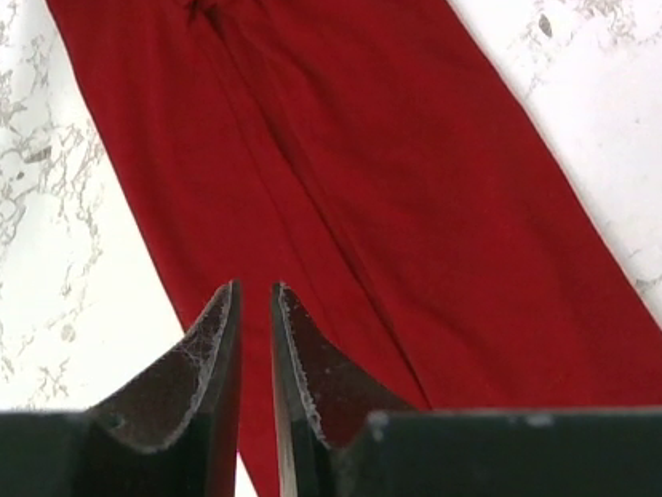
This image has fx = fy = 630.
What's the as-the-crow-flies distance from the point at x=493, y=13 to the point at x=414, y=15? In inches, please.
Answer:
1.8
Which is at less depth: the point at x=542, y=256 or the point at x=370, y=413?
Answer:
point at x=370, y=413
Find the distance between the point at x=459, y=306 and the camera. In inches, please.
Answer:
14.3
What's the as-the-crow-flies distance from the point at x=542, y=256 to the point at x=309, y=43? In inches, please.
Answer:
7.3
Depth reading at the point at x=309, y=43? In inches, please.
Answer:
15.2
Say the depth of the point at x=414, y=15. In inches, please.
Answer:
14.6
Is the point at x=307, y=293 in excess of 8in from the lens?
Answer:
yes
